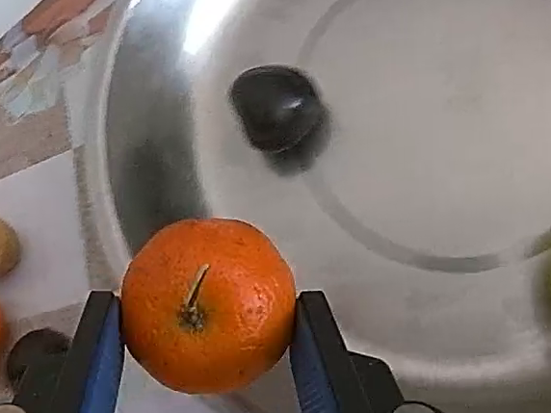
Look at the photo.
Reading the photo as a north-up map, which of the dark plum or the orange @ (x=208, y=304) would you reach first when walking in from its southern edge?
A: the dark plum B: the orange
B
Would a stick that only spans the distance from the camera to the dark plum be long enough to touch the orange @ (x=208, y=304) from the camera?
A: yes B: no
A
